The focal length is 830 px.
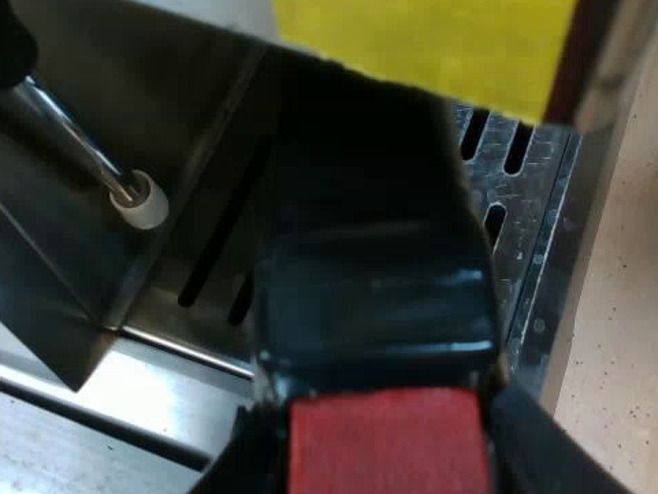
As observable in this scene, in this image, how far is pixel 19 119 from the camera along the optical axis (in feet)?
0.596

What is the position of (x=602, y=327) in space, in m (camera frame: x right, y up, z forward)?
(0.099, -0.029, 0.299)

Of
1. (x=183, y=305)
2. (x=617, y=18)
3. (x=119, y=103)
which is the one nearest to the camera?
(x=617, y=18)

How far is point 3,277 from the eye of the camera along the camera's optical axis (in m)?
0.197

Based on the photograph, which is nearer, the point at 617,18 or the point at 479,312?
the point at 617,18

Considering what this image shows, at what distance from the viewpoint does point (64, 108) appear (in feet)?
0.612

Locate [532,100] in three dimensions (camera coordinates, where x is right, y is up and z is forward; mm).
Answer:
(17, 12, 67)

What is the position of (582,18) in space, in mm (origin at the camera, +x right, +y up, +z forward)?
(19, 17, 61)

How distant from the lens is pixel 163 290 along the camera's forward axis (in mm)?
248

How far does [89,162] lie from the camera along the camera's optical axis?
8.04 inches

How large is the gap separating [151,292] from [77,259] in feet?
0.101

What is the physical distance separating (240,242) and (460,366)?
6.73 inches

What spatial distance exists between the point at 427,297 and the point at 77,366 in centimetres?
16.5

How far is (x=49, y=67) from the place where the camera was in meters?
0.183

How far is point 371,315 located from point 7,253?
131 mm

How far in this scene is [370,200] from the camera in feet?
0.321

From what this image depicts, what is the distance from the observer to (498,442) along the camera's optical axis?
94 millimetres

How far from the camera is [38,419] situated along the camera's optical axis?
0.761 ft

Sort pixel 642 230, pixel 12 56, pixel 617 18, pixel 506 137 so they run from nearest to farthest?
pixel 617 18 < pixel 12 56 < pixel 506 137 < pixel 642 230

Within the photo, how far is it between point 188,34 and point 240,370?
0.322ft

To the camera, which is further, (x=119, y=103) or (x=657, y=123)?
(x=657, y=123)

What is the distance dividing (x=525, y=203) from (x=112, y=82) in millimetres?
130

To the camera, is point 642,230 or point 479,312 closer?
point 479,312
